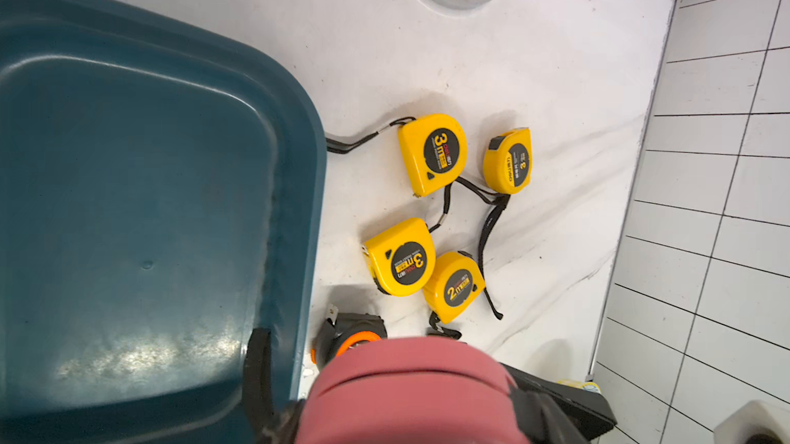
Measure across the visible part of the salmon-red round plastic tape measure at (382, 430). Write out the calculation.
True size ≈ 4.6 cm
Opposite edges: (299, 430), (518, 430)
Apparent size = 518 - 299 = 219 px
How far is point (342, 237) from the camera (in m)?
0.283
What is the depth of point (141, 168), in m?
0.201
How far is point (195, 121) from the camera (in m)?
0.210
